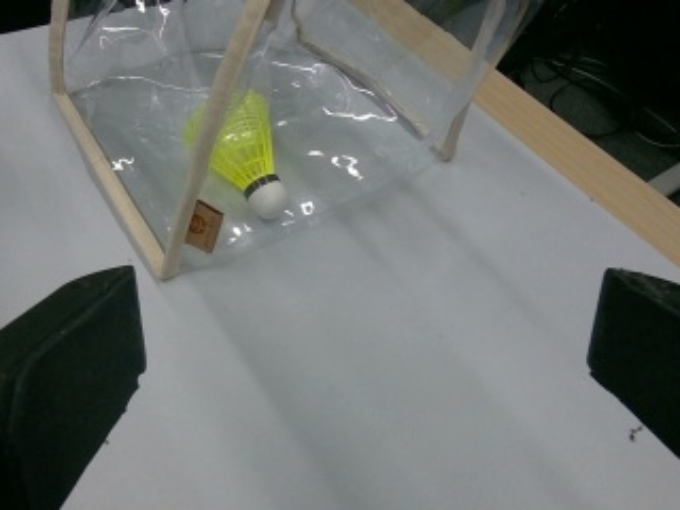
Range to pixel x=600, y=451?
260 mm
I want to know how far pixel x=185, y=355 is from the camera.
256 mm
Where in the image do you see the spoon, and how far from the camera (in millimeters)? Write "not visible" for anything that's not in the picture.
not visible
